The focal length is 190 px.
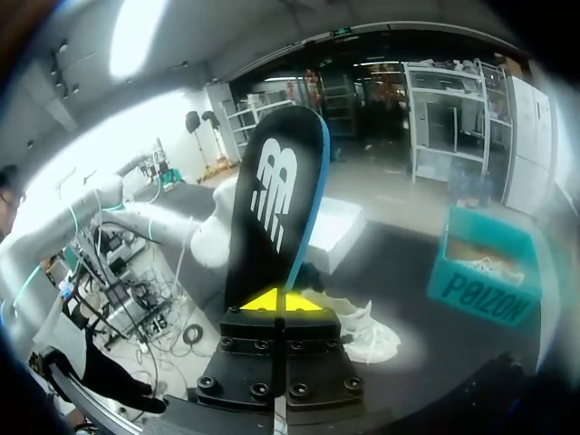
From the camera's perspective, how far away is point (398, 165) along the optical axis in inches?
117.57

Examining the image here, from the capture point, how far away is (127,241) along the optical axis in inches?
102.62

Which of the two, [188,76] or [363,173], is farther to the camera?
[188,76]

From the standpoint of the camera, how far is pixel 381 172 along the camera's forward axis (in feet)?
9.464

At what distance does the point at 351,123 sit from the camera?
4.326 meters

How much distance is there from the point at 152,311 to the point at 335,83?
5.774m

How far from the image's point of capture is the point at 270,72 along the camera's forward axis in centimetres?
400.8

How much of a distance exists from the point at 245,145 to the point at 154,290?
13.743ft

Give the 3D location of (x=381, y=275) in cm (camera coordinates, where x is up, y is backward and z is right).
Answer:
(-18.0, -52.7, 30.4)

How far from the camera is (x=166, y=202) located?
1736mm

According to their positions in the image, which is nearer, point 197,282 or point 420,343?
point 420,343

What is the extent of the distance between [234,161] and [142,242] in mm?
3274

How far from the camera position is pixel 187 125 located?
146.00 inches

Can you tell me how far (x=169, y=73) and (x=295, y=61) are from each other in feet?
10.131

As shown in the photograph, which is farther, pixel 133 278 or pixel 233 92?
pixel 233 92

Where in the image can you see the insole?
[272, 198]

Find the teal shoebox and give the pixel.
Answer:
(479,300)

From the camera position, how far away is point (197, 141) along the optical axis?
4101mm

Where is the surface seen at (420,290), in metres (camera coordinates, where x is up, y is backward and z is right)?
(-0.213, -0.433, 0.407)
